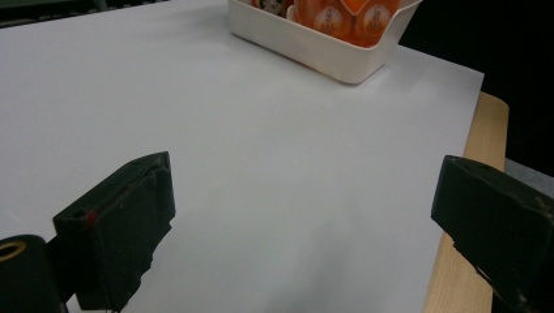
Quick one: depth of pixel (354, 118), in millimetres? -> 302 mm
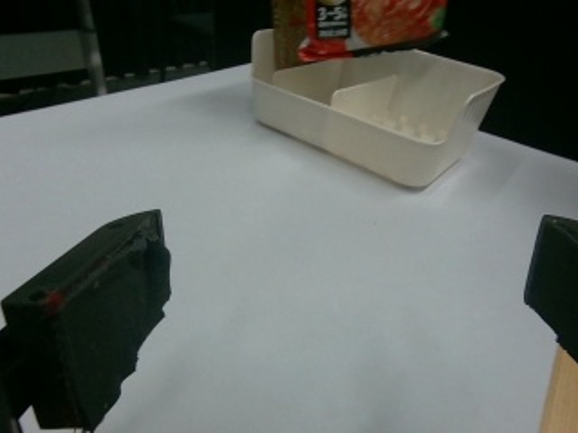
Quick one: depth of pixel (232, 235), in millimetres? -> 283 mm
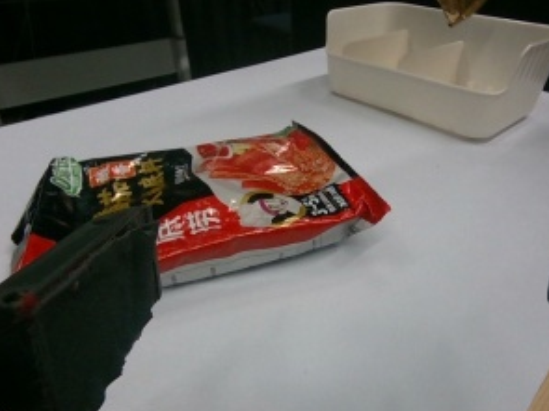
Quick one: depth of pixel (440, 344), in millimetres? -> 196 mm
